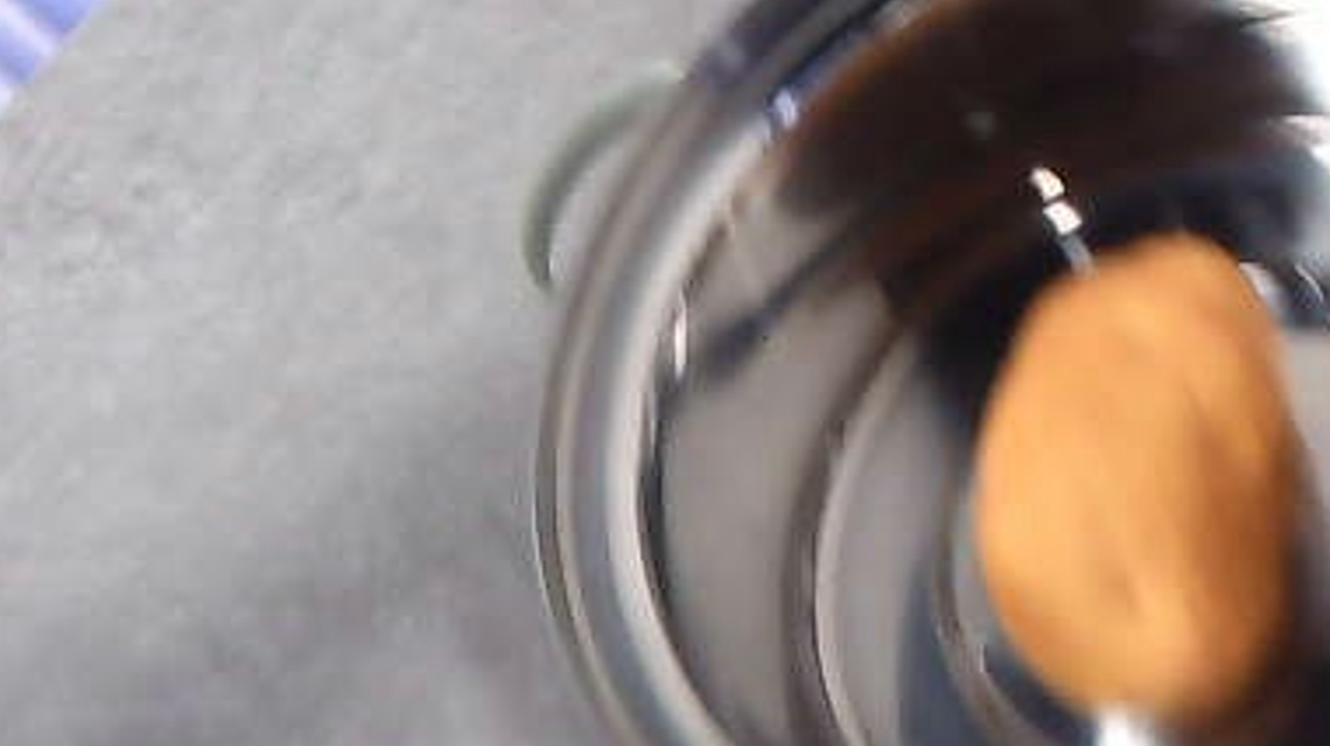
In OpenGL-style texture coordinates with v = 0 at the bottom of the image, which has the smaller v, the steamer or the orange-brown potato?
the steamer
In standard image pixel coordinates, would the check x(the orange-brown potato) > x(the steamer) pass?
yes
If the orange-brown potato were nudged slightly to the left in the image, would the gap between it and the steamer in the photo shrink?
yes
